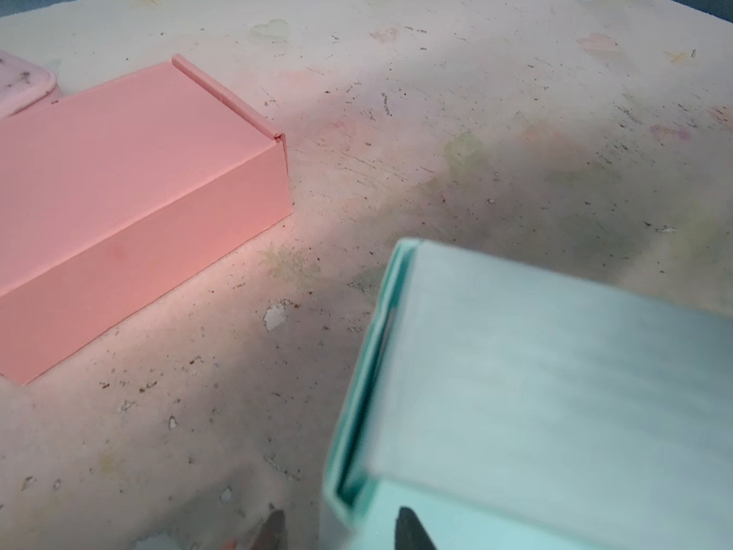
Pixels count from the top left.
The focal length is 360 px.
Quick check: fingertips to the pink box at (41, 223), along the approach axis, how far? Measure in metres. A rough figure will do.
0.08 m.
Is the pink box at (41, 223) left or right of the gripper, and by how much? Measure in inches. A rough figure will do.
5 in to the left.
